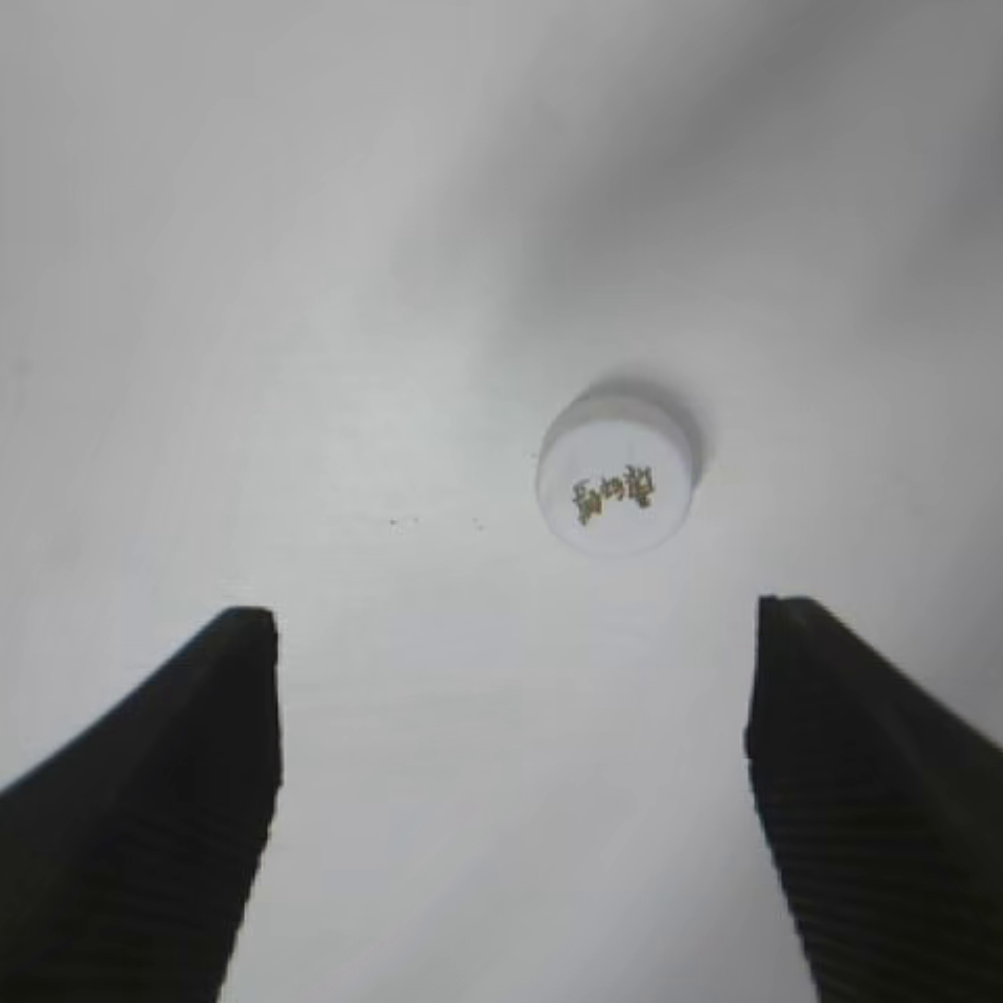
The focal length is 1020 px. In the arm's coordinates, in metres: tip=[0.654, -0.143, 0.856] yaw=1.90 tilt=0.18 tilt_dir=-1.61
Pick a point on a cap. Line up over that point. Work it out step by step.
Cap: pixel (615, 483)
Spot straight below the gripper: (563, 505)
Offset right in the picture: about 0.009 m
Offset up in the picture: about 0.004 m
Picture right, in the arm's axes = (cos(yaw), sin(yaw)) = (cos(1.90), sin(1.90)) = (-0.323, 0.946)
Picture up, in the arm's axes = (-sin(yaw), cos(yaw)) = (-0.946, -0.323)
Move = offset right * picture right + offset up * picture up = 0.009 * (-0.323, 0.946) + 0.004 * (-0.946, -0.323) = (-0.007, 0.007) m
Goal = tip + move = (0.654, -0.143) + (-0.007, 0.007) = (0.647, -0.136) m
Length of the move = sqrt((-0.007)^2 + 0.007^2) = 0.010 m
Lined up before moving (within 0.02 m)? 0.010 < 0.02, so yes
